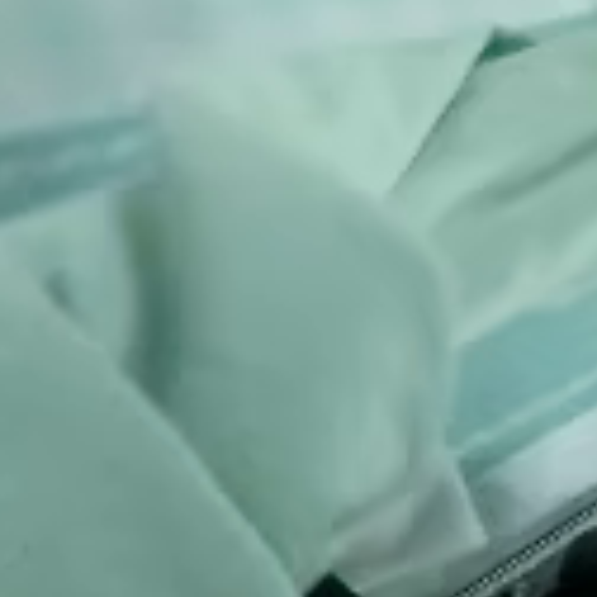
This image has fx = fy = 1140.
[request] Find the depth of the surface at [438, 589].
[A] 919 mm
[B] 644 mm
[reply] B
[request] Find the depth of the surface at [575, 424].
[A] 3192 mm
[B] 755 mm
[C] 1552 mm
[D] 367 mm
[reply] B
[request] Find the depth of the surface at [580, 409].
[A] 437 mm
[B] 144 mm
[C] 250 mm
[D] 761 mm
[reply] D
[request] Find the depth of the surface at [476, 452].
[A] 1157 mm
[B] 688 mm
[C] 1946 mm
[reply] B
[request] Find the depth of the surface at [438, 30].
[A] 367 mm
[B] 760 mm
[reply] B
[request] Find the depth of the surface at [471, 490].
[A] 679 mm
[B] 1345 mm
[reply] A
